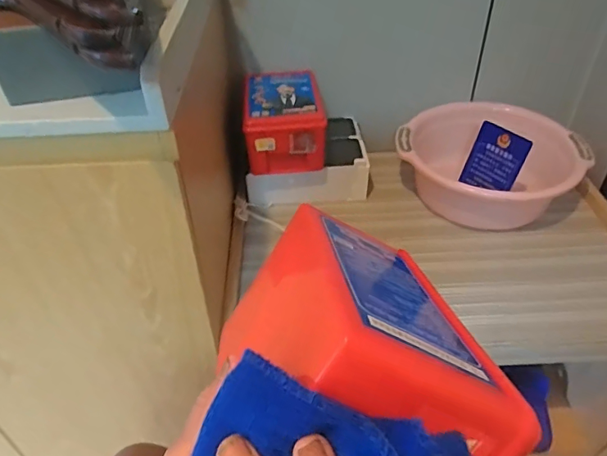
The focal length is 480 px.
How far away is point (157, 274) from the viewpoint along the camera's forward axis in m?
0.54

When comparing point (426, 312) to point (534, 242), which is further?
point (534, 242)

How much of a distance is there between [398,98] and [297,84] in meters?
0.23

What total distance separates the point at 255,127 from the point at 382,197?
0.985ft

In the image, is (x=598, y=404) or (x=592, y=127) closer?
(x=598, y=404)

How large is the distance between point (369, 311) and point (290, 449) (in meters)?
0.07

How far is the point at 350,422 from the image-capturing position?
7.15 inches

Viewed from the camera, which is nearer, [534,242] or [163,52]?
[163,52]

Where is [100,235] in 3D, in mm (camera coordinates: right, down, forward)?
(-212, 8, 498)

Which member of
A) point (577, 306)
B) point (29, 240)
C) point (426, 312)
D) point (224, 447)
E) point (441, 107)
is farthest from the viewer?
point (441, 107)

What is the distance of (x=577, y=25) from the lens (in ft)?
2.96

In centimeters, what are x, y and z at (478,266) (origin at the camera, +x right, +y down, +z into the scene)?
(29.9, 6.6, 81.4)

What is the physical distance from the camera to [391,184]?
0.97 meters

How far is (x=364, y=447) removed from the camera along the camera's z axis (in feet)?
0.59

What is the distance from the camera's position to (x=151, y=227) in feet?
1.62

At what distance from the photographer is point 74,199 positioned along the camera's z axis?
468 millimetres

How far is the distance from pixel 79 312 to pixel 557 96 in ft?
3.19

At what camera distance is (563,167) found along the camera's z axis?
86.6 cm

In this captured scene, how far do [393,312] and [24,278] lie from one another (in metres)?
0.47

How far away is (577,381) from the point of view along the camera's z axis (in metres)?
0.99

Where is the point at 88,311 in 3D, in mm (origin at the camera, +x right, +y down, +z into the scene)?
(-259, 100, 578)

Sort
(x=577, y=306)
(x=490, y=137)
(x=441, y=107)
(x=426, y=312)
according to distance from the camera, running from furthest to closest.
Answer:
1. (x=441, y=107)
2. (x=490, y=137)
3. (x=577, y=306)
4. (x=426, y=312)

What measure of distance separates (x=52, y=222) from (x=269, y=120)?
1.304 ft
